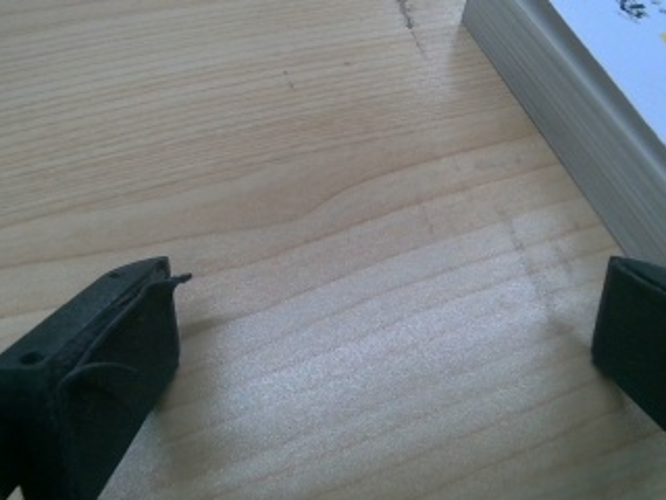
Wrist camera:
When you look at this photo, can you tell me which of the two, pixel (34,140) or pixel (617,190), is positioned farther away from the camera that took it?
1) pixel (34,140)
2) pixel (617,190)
1)
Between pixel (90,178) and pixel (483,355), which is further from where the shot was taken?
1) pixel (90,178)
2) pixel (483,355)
1)
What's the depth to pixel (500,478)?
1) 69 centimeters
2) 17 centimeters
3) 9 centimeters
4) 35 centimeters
3)
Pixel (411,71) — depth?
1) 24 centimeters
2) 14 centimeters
2)
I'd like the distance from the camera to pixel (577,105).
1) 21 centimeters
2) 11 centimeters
2)
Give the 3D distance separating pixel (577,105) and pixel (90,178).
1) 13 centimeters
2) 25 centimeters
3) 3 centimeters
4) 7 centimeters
1)
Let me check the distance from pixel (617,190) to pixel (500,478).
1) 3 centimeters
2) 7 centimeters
2)
